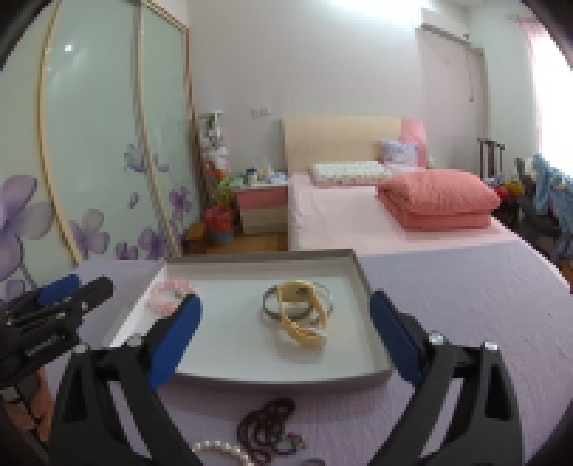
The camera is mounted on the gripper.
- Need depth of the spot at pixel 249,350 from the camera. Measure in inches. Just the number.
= 8.6
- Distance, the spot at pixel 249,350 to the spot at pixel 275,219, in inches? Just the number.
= 69.3
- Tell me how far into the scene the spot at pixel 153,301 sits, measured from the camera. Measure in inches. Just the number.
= 11.1
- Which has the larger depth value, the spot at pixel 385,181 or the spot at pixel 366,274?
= spot at pixel 385,181
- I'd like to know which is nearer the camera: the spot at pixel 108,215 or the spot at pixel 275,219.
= spot at pixel 108,215
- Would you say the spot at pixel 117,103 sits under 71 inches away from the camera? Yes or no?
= yes
